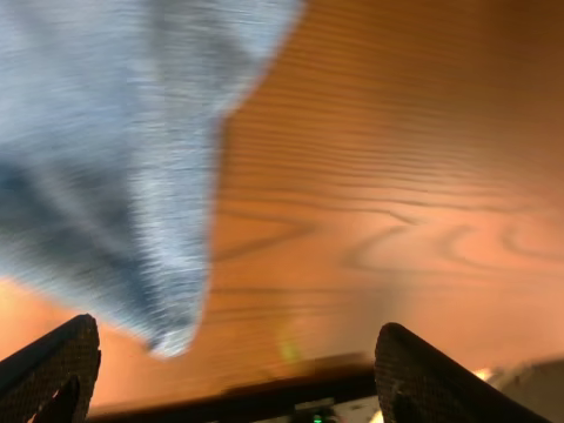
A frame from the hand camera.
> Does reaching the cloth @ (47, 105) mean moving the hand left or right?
Left
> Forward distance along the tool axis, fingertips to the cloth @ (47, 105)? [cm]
10.1cm
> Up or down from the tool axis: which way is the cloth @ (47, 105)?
Up
